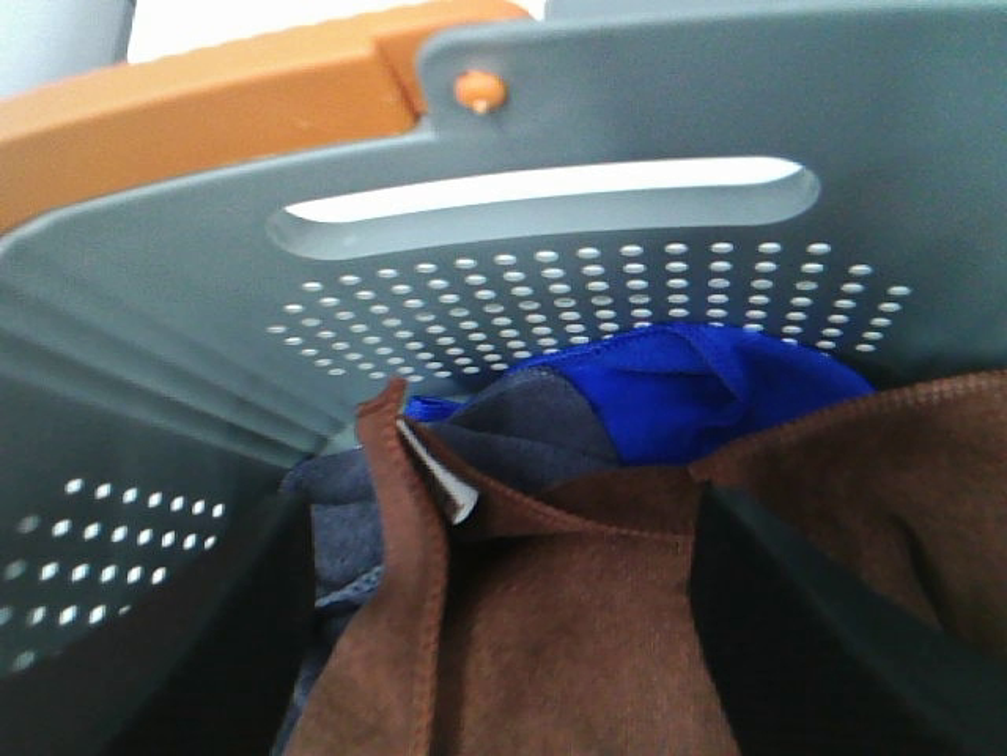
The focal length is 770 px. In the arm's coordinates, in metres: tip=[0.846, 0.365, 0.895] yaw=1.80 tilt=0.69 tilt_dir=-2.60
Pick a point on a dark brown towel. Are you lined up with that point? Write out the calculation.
Dark brown towel: pixel (581, 630)
Where the gripper would land if lowered straight down: (572, 559)
Error right in the picture ≈ 0.002 m
Error up in the picture ≈ -0.017 m
Picture right, in the arm's axes = (cos(yaw), sin(yaw)) = (cos(1.80), sin(1.80)) = (-0.227, 0.974)
Picture up, in the arm's axes = (-sin(yaw), cos(yaw)) = (-0.974, -0.227)
Move = error right × picture right + error up × picture up = 0.002 × (-0.227, 0.974) + (-0.017) × (-0.974, -0.227) = (0.016, 0.006) m
Goal = tip + move = (0.846, 0.365) + (0.016, 0.006) = (0.862, 0.371) m
Length of the move = √(0.016² + 0.006²) = 0.017 m
Lined up (within 0.02 m)? 0.017 < 0.02, so yes
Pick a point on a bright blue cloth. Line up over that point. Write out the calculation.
Bright blue cloth: pixel (693, 386)
Where the gripper would land if lowered straight down: (572, 559)
Error right in the picture ≈ 0.034 m
Error up in the picture ≈ 0.052 m
Picture right, in the arm's axes = (cos(yaw), sin(yaw)) = (cos(1.80), sin(1.80)) = (-0.227, 0.974)
Picture up, in the arm's axes = (-sin(yaw), cos(yaw)) = (-0.974, -0.227)
Move = error right × picture right + error up × picture up = 0.034 × (-0.227, 0.974) + 0.052 × (-0.974, -0.227) = (-0.058, 0.021) m
Goal = tip + move = (0.846, 0.365) + (-0.058, 0.021) = (0.788, 0.386) m
Length of the move = √((-0.058)² + 0.021²) = 0.062 m
Lined up before the move (within 0.02 m)? 0.062 ≥ 0.02, so no
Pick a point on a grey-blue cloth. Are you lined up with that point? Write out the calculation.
Grey-blue cloth: pixel (340, 542)
Where the gripper would land if lowered straight down: (572, 559)
Error right in the picture ≈ -0.075 m
Error up in the picture ≈ 0.005 m
Picture right, in the arm's axes = (cos(yaw), sin(yaw)) = (cos(1.80), sin(1.80)) = (-0.227, 0.974)
Picture up, in the arm's axes = (-sin(yaw), cos(yaw)) = (-0.974, -0.227)
Move = error right × picture right + error up × picture up = -0.075 × (-0.227, 0.974) + 0.005 × (-0.974, -0.227) = (0.012, -0.074) m
Goal = tip + move = (0.846, 0.365) + (0.012, -0.074) = (0.858, 0.291) m
Length of the move = √(0.012² + (-0.074)²) = 0.075 m
Lined up (within 0.02 m)? 0.075 ≥ 0.02, so no
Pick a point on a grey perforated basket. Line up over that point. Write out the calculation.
Grey perforated basket: pixel (663, 112)
Where the gripper would land if lowered straight down: (572, 559)
Error right in the picture ≈ 0.029 m
Error up in the picture ≈ 0.074 m
Picture right, in the arm's axes = (cos(yaw), sin(yaw)) = (cos(1.80), sin(1.80)) = (-0.227, 0.974)
Picture up, in the arm's axes = (-sin(yaw), cos(yaw)) = (-0.974, -0.227)
Move = error right × picture right + error up × picture up = 0.029 × (-0.227, 0.974) + 0.074 × (-0.974, -0.227) = (-0.079, 0.011) m
Goal = tip + move = (0.846, 0.365) + (-0.079, 0.011) = (0.767, 0.376) m
Length of the move = √((-0.079)² + 0.011²) = 0.080 m
Lined up before the move (within 0.02 m)? 0.080 ≥ 0.02, so no
